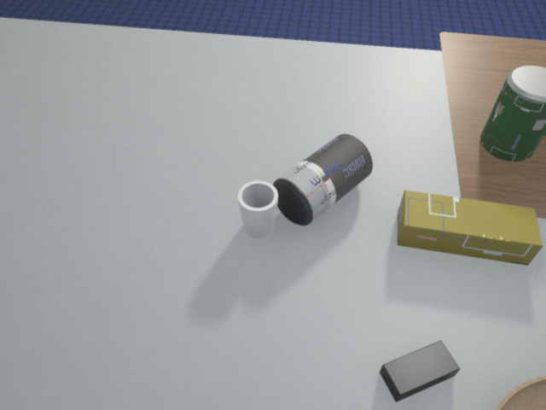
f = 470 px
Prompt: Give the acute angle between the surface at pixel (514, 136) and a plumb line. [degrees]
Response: 0 degrees.

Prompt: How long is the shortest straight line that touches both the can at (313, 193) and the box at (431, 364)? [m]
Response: 0.178 m.

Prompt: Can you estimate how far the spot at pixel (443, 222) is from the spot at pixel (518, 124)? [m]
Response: 0.187 m.

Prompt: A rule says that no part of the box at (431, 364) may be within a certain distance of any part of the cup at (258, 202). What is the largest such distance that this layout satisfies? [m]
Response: 0.197 m.

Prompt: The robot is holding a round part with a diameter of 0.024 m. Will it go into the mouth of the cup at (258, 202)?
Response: Yes.

